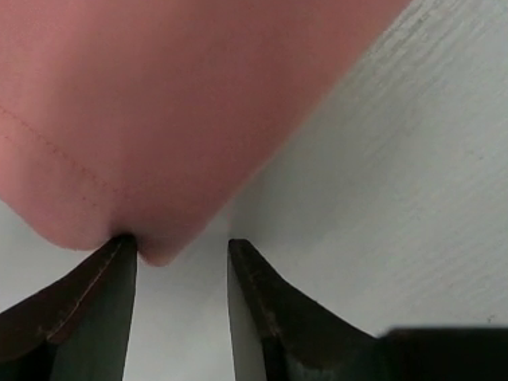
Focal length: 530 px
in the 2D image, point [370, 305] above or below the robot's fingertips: below
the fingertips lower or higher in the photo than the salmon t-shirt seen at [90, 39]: lower
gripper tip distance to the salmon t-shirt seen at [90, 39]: 6.2 cm
